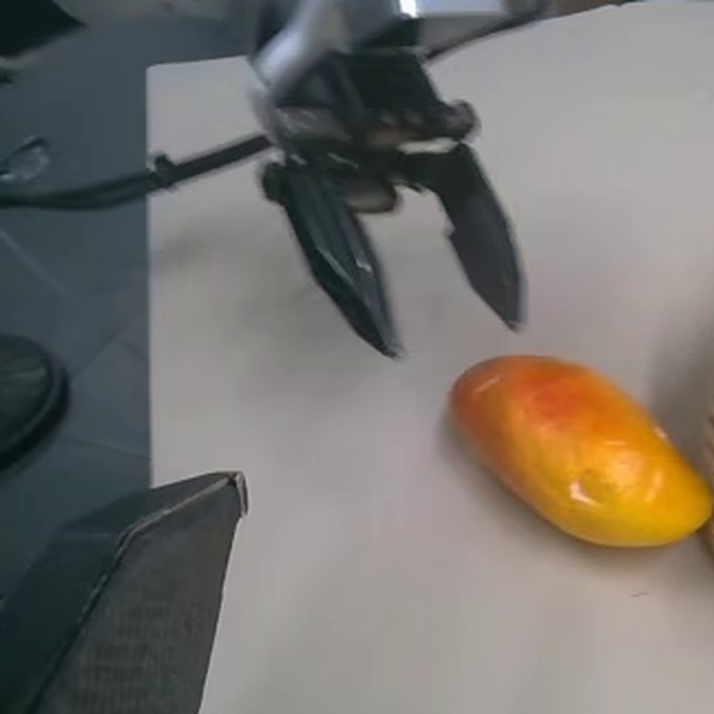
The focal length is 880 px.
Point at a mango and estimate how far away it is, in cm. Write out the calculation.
Location: (560, 436)
Endpoints: (475, 367), (686, 536)
Apparent span = sqrt((686 - 475)**2 + (536 - 367)**2) = 270 px
Real span ~ 9.9 cm
Depth = focal length * real span / apparent span = 880 * 9.9 / 270 = 32.3 cm
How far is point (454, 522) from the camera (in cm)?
32.5
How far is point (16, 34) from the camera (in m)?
0.319
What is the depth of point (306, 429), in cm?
36.5
